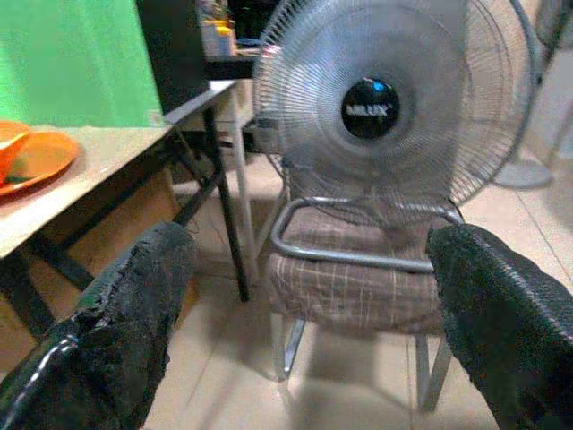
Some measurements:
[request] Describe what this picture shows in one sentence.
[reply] Between two black gripper fingers, a large round fan stands by a metal-framed chair with a patterned cloth, with a table holding an orange dish on the left.
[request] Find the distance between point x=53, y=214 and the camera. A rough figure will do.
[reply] It's roughly 426 mm from the lens.
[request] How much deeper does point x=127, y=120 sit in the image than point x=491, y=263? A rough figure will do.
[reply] Roughly 563 mm.
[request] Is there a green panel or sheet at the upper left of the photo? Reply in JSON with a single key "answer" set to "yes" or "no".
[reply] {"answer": "yes"}
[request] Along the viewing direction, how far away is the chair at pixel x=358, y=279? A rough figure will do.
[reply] I'd say 640 mm.
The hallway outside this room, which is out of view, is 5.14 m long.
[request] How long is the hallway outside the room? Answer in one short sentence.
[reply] The hallway is 5.14 m long.
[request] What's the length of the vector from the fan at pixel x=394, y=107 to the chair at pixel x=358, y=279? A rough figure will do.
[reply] That's roughly 293 mm.
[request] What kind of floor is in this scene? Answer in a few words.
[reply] A pale tiled floor
